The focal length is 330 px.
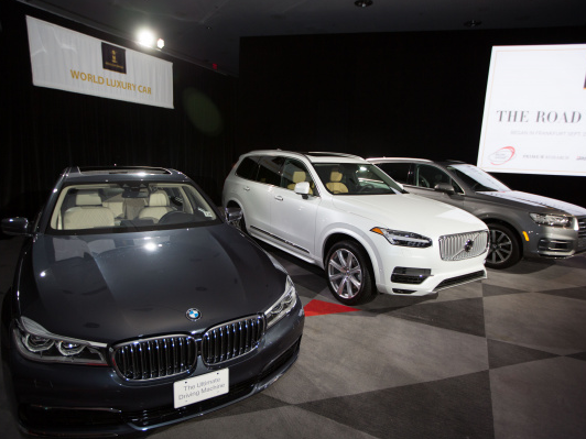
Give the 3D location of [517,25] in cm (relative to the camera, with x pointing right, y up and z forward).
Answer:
(537, 465, 823)

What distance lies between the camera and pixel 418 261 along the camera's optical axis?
2877mm

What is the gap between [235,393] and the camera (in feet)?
5.41

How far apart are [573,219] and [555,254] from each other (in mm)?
504

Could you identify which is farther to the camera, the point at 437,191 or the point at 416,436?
the point at 437,191

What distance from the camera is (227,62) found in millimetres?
12328

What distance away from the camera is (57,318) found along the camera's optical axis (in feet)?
4.77

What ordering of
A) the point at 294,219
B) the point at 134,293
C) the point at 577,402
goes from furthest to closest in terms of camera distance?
the point at 294,219
the point at 577,402
the point at 134,293

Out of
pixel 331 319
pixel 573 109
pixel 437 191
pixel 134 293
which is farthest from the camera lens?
pixel 573 109

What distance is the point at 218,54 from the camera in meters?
11.2

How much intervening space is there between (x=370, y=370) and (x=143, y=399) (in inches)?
60.6

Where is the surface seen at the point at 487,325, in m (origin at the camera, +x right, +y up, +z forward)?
(1.78, -0.97, 3.13)

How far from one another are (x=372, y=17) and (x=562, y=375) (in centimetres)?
776

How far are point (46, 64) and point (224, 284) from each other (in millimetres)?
6025

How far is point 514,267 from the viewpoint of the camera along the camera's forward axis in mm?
4879

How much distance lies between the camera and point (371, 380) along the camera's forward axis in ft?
7.36

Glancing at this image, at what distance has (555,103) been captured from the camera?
268 inches

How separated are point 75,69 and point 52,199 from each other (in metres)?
4.86

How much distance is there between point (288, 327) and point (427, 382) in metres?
1.13

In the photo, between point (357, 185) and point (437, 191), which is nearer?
point (357, 185)

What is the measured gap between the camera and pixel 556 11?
7.32 meters

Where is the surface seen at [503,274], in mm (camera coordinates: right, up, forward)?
(2810, -739, 4563)

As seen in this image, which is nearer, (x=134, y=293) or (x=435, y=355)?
(x=134, y=293)
